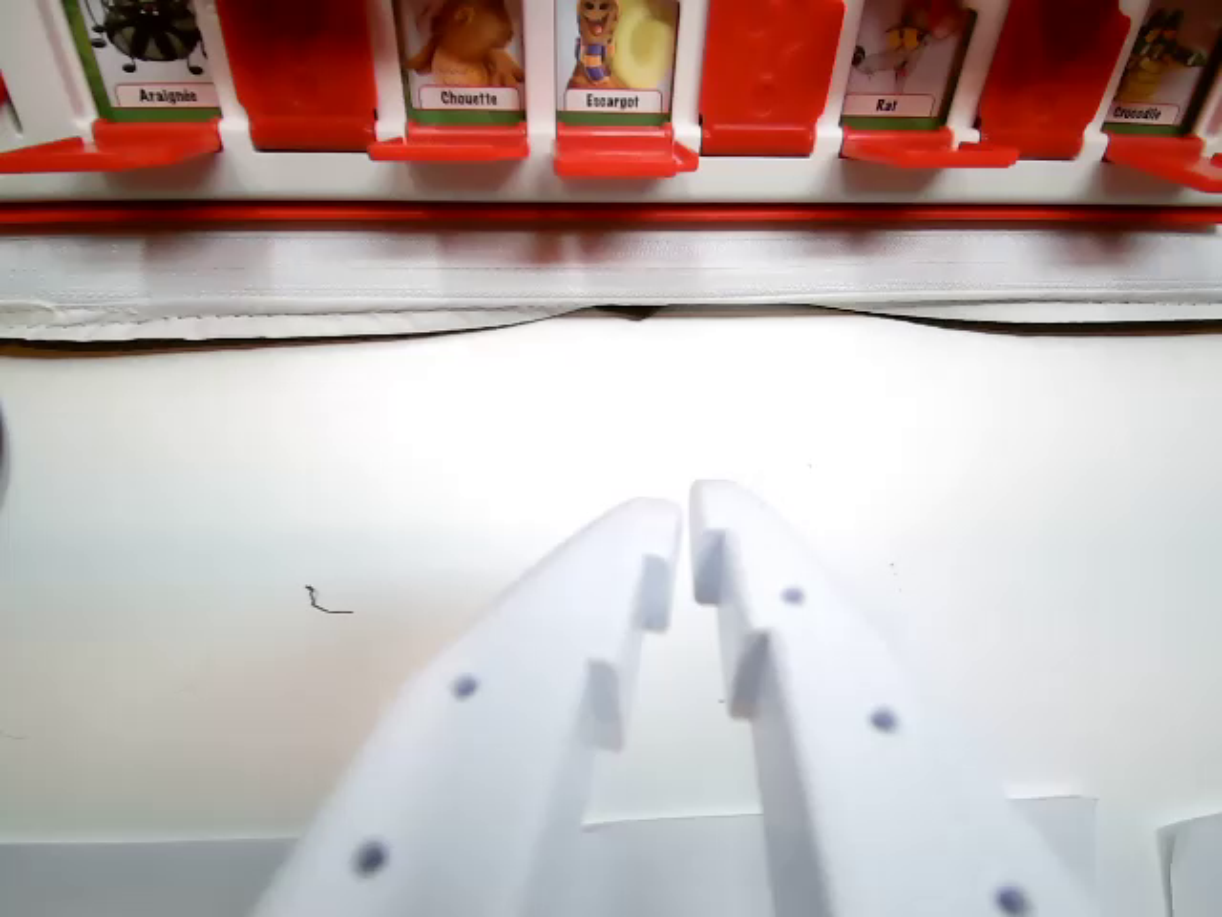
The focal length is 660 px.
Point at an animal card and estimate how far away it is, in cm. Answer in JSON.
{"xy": [138, 46], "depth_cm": 13.5}
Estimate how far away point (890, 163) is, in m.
0.144
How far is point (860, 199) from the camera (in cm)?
15.8
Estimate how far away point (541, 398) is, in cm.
16.8
